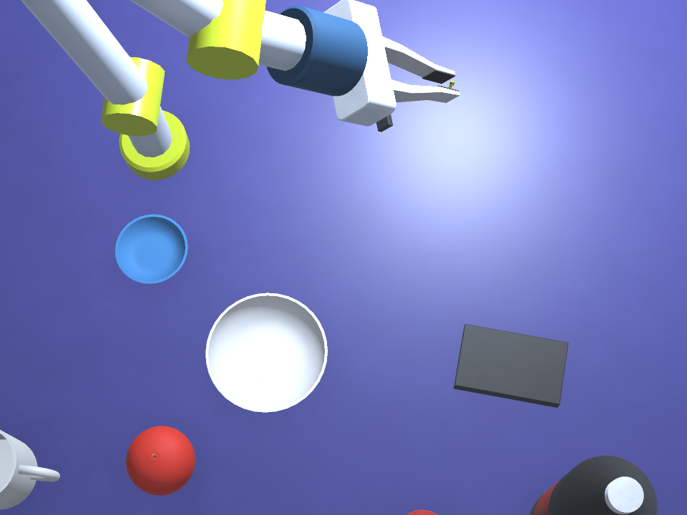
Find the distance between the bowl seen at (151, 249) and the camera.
1.41m

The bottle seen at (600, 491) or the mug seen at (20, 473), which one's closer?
the bottle

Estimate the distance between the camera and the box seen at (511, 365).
1.34m

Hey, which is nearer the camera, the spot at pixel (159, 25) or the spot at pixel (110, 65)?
the spot at pixel (110, 65)

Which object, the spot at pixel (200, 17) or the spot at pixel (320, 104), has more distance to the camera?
the spot at pixel (320, 104)

